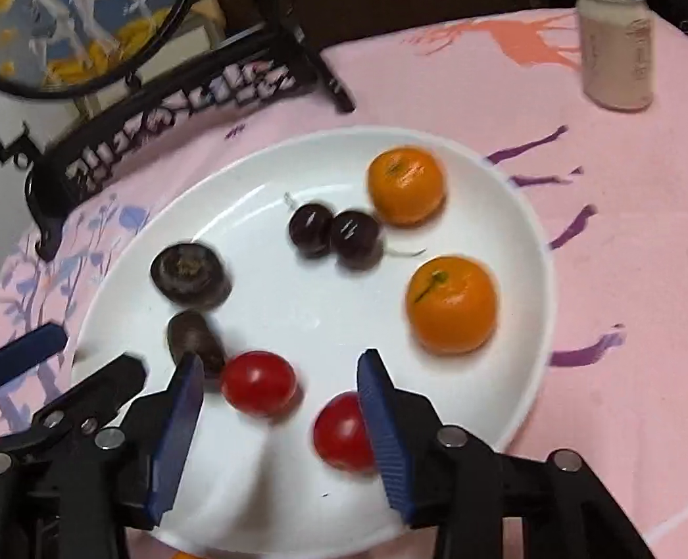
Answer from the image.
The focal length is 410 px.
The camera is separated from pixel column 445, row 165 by 219 millimetres.
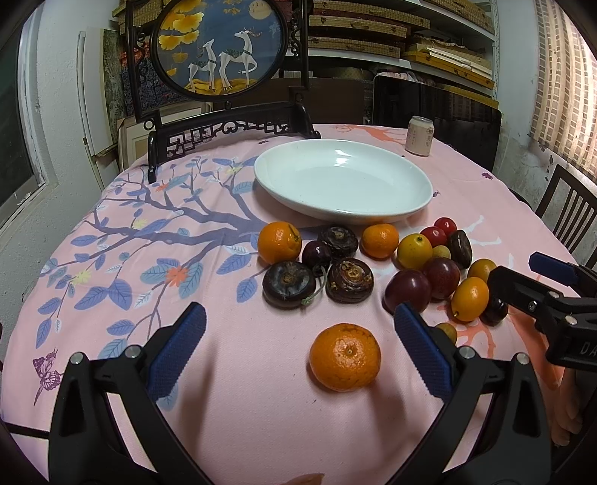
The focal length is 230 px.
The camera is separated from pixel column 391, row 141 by 545 millimetres.
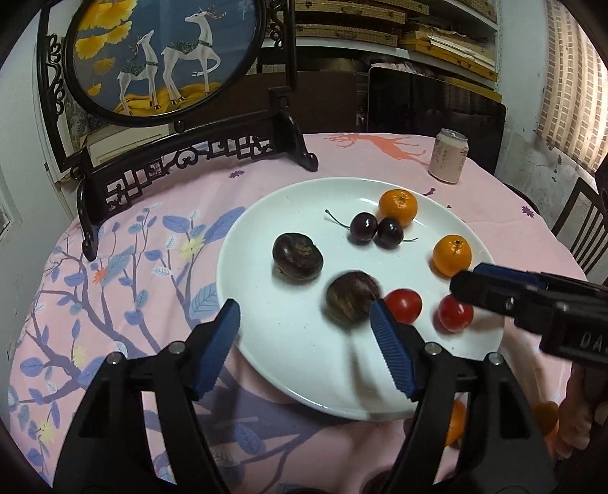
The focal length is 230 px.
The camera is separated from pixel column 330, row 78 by 867 millimetres.
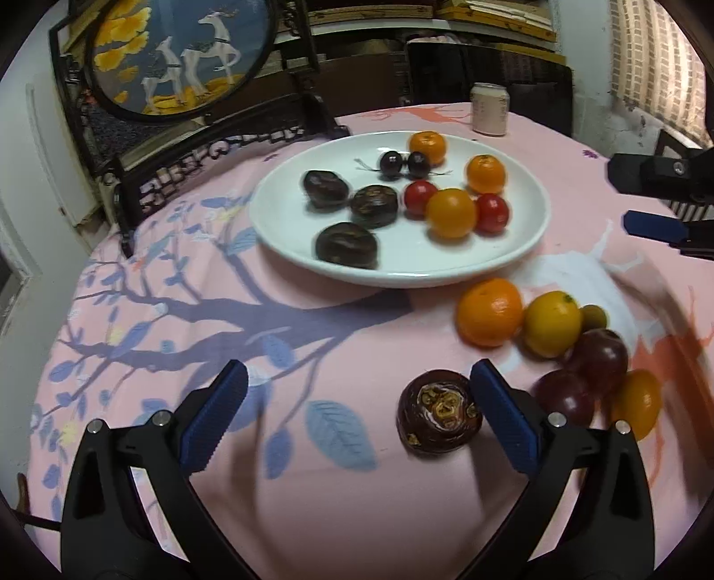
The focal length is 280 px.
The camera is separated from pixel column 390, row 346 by 150 millimetres.
